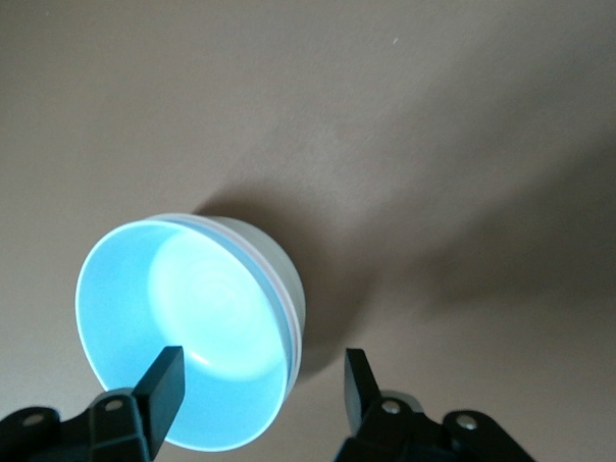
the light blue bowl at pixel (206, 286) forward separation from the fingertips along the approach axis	7 cm
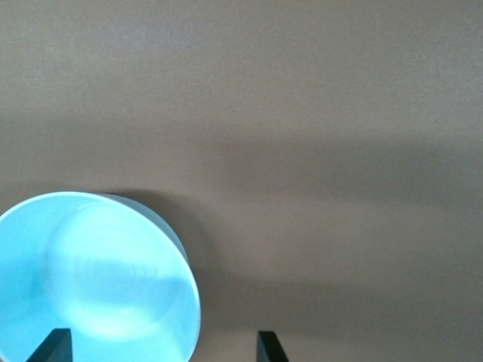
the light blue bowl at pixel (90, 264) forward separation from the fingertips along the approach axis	6 cm
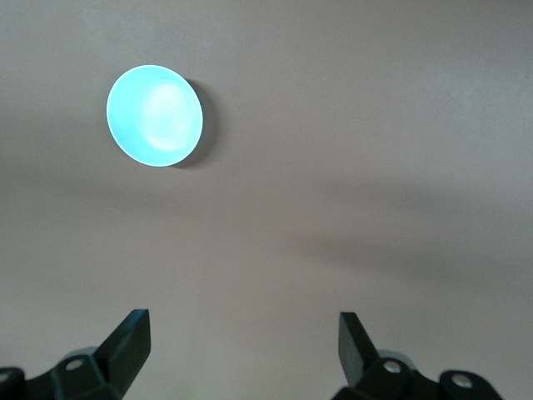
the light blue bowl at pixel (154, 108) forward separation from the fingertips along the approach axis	28 cm
